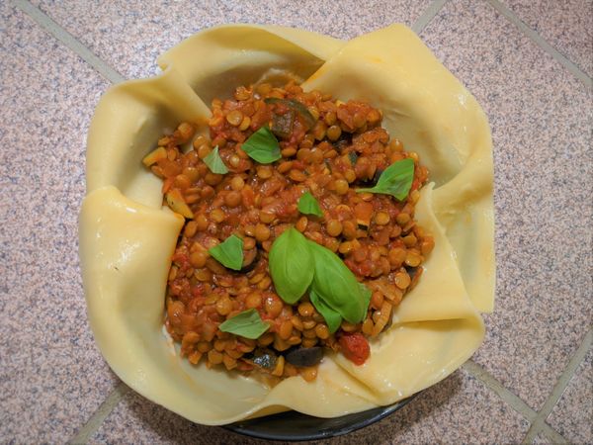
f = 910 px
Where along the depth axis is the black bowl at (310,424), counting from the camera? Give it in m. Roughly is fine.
0.56 m

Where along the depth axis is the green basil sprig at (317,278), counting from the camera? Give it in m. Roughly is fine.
0.52 m

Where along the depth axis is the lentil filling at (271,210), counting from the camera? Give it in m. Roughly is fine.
0.55 m

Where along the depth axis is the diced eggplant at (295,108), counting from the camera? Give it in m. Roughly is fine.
0.55 m

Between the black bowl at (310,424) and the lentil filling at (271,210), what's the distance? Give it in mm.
134 mm

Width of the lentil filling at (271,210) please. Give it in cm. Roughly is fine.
16 cm

